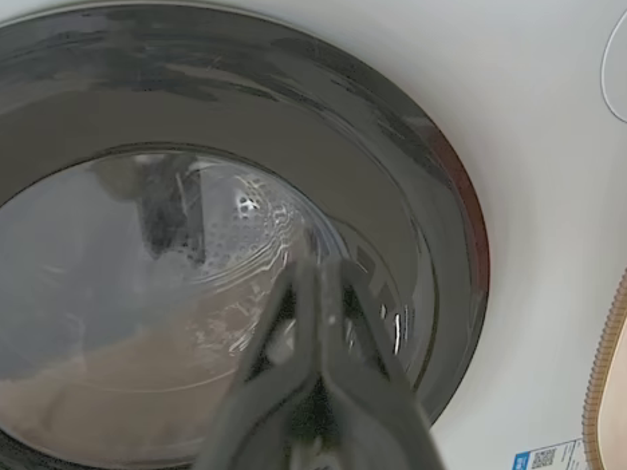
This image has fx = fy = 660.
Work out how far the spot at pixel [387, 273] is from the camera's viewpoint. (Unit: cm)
46.0 cm, roughly.

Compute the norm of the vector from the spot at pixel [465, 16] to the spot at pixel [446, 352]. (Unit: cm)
Just about 24.5 cm.

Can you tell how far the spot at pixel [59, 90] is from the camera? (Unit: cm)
I'd estimate 35.0 cm.

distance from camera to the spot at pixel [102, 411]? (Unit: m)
0.521 m from the camera.

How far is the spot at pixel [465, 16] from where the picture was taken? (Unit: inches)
The spot at pixel [465, 16] sits about 15.7 in away.

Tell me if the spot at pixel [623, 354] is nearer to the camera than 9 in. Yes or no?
No

